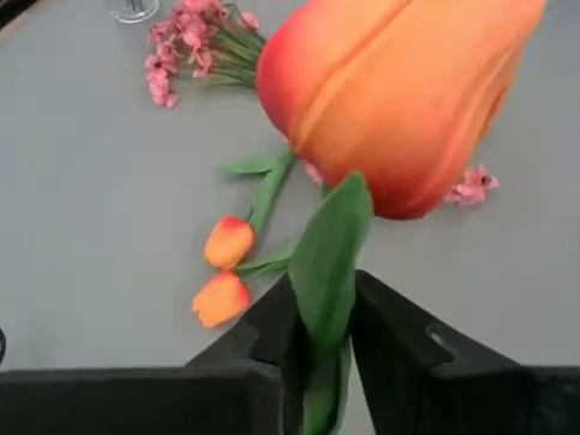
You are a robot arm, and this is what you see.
1. Camera-to-bloom near 396,98 range (centimeters)? Reply in plain English.
It's about 8.5 centimeters away.
2. Is the point at 411,88 in front of the point at 219,184, as seen from the camera?
yes
3. The point at 219,184 is how far from the bloom near 396,98 (centimeters)? Reply in plain English.
Around 30.8 centimeters.
4. From where this photo was taken, how far away is the point at 370,390 (centimeters)? Reply in plain English.
That's 8.4 centimeters.
5. How far is the point at 86,251 from where the picture was taken (centimeters)? Reply in plain English.
35.4 centimeters from the camera.
6. I'd like the distance from the camera to the point at 401,270. Use centimeters. Reply in plain English.
I'd estimate 33.8 centimeters.
7. please estimate depth for the point at 228,30
Use centimeters. Reply in plain English.
Roughly 44.2 centimeters from the viewpoint.
